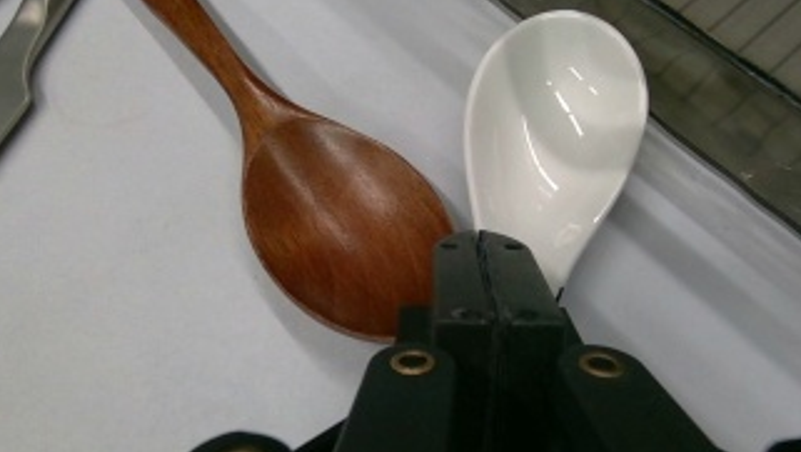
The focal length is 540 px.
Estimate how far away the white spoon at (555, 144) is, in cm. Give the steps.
Actual size ≈ 4.2 cm
Endpoints: (468, 101), (624, 179)
Size in pixels = √((624 - 468)² + (179 - 101)²) = 174 px
Depth = focal length · actual size / size in pixels = 540 · 4.2 / 174 = 13.0 cm
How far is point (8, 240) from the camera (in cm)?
13.9
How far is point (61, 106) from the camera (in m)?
0.157
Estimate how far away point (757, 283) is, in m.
0.124
